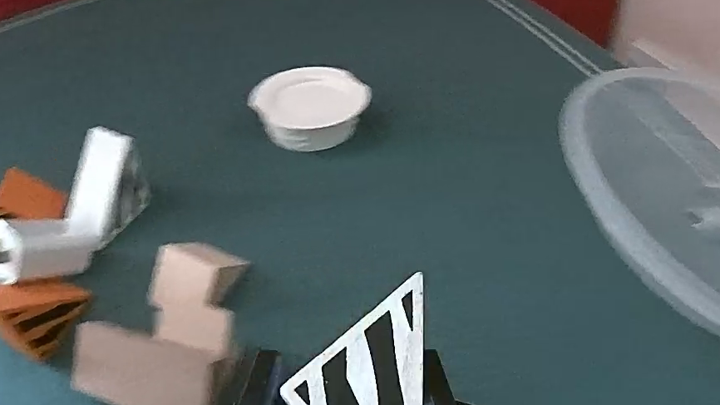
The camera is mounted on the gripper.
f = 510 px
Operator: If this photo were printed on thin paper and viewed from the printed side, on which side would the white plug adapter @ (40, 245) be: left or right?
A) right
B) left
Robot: B
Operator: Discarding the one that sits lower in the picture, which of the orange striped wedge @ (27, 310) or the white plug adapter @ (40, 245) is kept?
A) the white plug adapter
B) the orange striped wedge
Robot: A
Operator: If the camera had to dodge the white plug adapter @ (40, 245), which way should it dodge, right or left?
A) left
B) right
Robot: B
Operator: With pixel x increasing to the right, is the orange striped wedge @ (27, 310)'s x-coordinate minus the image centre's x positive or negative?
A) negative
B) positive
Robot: A
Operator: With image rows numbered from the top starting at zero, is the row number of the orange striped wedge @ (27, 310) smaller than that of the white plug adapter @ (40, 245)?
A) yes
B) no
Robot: B
